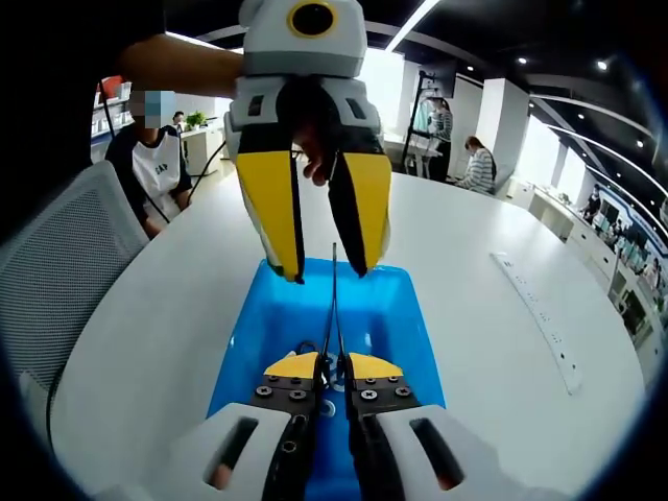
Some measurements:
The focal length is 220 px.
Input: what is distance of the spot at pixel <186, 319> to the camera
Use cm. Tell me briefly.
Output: The spot at pixel <186, 319> is at a depth of 16.6 centimetres.
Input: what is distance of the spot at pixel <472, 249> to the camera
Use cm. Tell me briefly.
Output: The spot at pixel <472, 249> is at a depth of 33.3 centimetres.
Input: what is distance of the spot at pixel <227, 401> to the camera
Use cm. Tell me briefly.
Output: The spot at pixel <227, 401> is at a depth of 8.7 centimetres.
